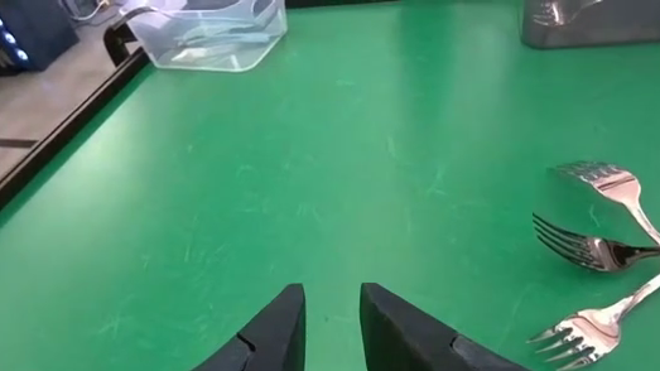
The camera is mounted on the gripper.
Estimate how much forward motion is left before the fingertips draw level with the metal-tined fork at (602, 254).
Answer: 13.2 centimeters.
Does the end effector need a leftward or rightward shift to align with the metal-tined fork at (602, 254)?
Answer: Right.
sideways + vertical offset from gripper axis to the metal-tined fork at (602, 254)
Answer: 17.8 centimeters to the right, then 4.2 centimeters down.
